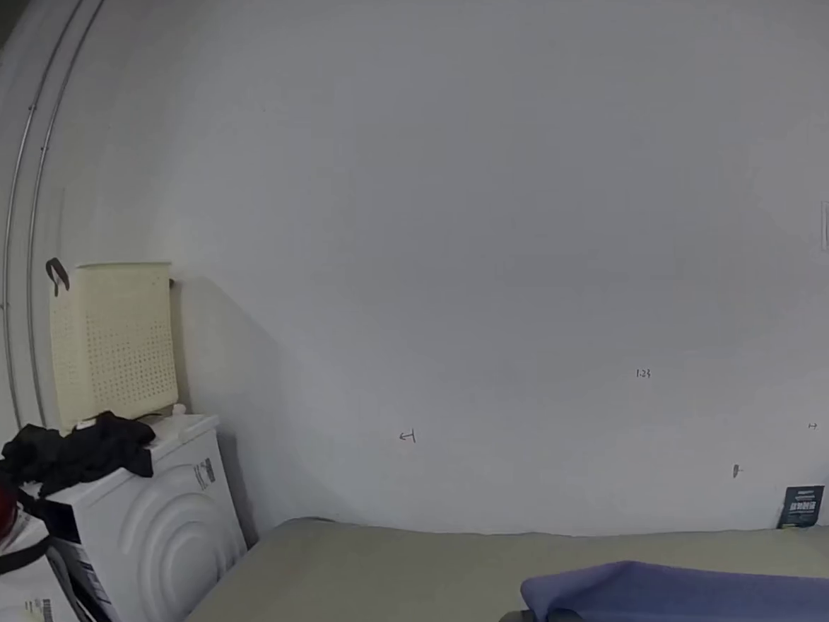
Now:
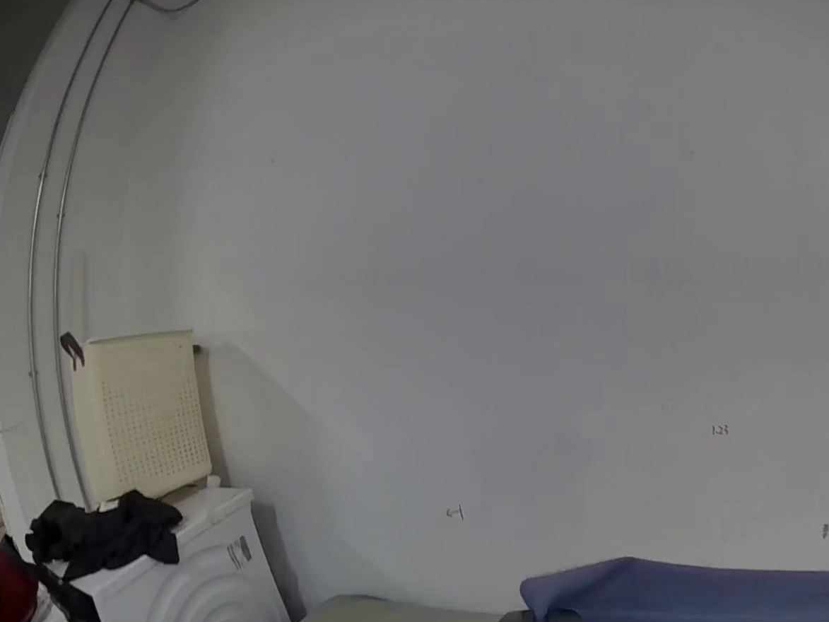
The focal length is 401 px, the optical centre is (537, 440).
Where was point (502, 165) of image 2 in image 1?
[476, 134]
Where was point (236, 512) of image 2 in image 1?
[203, 434]
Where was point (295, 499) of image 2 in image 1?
[257, 426]
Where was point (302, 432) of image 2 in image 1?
[269, 361]
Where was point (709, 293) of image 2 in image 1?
[640, 258]
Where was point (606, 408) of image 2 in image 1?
[546, 347]
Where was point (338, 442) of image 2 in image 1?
[304, 370]
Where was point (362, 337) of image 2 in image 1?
[335, 275]
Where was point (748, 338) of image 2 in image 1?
[671, 298]
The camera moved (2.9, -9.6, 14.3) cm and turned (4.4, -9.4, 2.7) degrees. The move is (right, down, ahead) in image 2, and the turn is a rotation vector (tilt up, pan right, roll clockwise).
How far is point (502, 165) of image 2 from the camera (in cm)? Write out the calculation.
Match in image 1: (476, 134)
Lens distortion: too large to triangulate
Depth: about 76.5 cm
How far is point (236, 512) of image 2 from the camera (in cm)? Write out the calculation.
Match in image 1: (203, 434)
Lens distortion: too large to triangulate
Depth: about 88.1 cm
